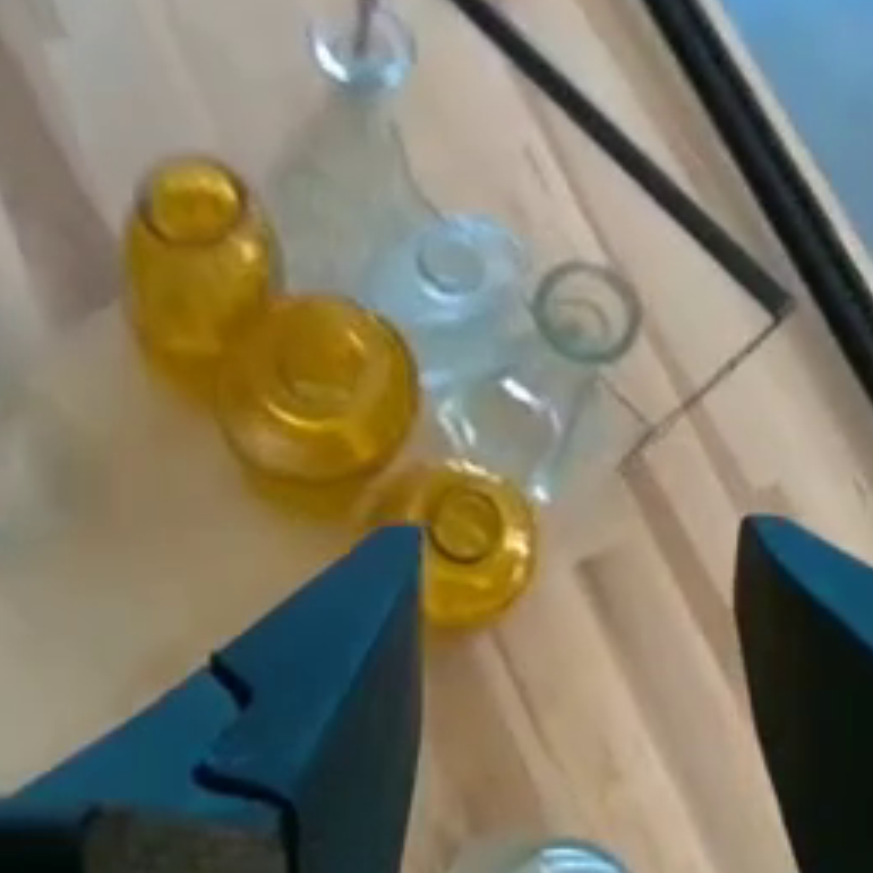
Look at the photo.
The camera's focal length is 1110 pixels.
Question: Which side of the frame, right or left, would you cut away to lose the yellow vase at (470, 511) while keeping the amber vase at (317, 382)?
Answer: right

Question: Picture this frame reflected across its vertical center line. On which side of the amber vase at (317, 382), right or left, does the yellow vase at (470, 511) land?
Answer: left

